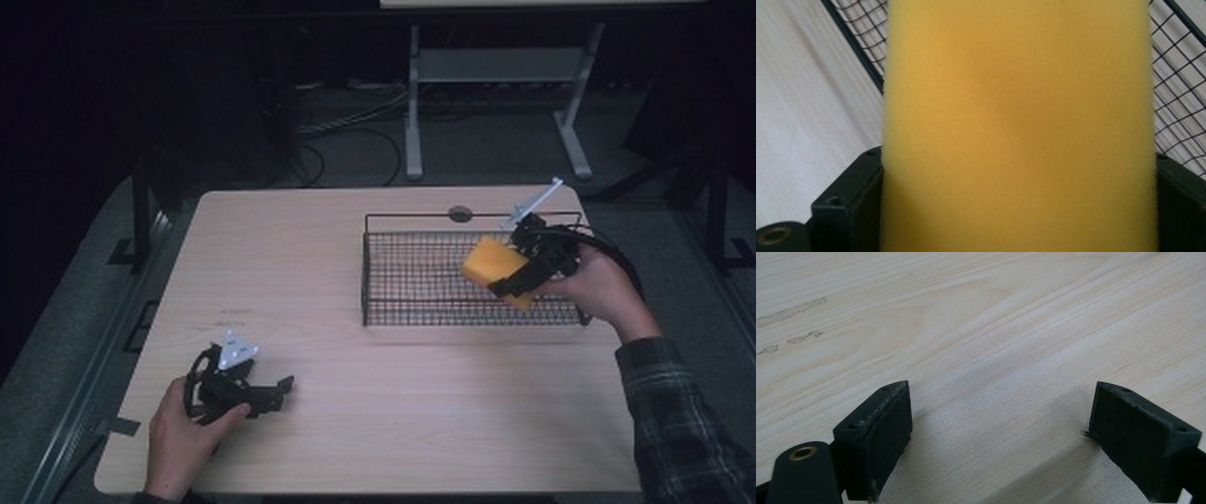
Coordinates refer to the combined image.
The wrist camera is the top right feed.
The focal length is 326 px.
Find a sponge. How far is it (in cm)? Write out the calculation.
Location: (1021, 140)
Opposite edges: (883, 145), (1152, 145)
Size in pixels = 1152 - 883 = 269 px
Real size ≈ 6.5 cm
Distance = focal length * real size / size in pixels = 326 * 6.5 / 269 = 7.9 cm
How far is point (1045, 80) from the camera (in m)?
0.08
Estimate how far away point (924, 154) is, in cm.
7.8
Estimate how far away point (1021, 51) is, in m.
0.08
